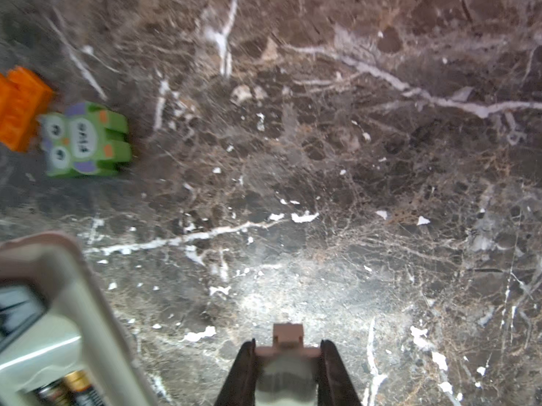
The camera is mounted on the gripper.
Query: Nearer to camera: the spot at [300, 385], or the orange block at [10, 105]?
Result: The spot at [300, 385].
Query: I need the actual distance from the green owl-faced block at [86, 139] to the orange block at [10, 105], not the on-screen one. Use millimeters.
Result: 86 millimeters.
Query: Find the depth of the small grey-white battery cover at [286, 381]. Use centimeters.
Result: 7.9 centimeters.
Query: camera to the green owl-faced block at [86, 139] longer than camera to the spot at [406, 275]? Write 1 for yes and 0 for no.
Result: 1
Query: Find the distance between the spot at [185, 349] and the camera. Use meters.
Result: 0.223 meters.
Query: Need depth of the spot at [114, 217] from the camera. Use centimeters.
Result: 23.2 centimeters.
